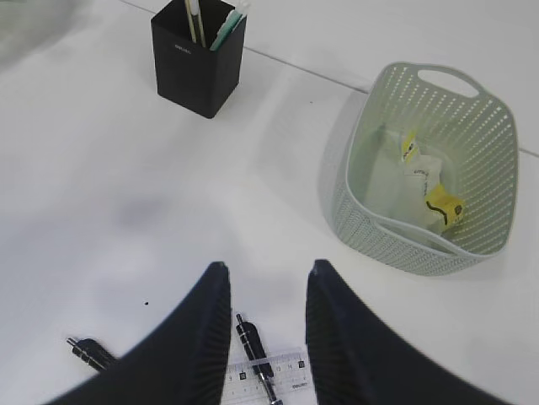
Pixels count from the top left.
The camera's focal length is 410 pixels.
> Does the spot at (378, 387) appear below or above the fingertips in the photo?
Below
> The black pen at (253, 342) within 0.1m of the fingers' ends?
No
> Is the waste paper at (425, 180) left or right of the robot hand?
right
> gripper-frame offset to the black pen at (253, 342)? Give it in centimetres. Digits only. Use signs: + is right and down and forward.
-0.9, 19.3, 16.7
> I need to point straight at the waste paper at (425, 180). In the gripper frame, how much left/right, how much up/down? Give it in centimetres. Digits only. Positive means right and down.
18.5, 11.6
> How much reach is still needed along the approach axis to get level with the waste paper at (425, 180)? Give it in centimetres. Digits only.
32.5
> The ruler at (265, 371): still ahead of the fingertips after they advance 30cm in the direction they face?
No
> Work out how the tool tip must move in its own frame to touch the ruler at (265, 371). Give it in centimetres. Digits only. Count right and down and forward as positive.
0.1, 20.6, 14.7
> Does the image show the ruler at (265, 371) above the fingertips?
No
